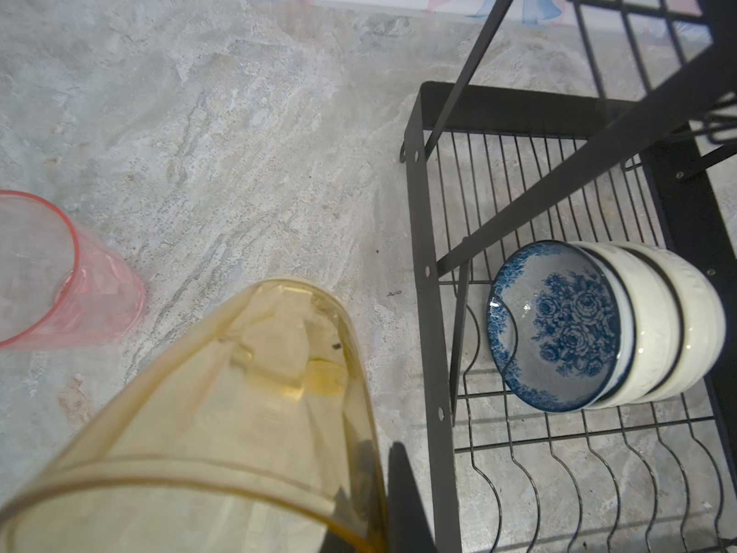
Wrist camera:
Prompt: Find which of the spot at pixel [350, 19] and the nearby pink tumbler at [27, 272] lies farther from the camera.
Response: The spot at pixel [350, 19].

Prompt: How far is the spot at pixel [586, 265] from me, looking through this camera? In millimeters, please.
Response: 221 mm.

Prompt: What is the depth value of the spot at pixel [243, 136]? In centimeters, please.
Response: 30.7 cm.

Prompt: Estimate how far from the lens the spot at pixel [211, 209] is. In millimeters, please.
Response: 284 mm.

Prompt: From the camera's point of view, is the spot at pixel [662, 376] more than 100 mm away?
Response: Yep.

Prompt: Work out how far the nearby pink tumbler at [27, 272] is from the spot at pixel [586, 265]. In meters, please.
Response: 0.431 m.

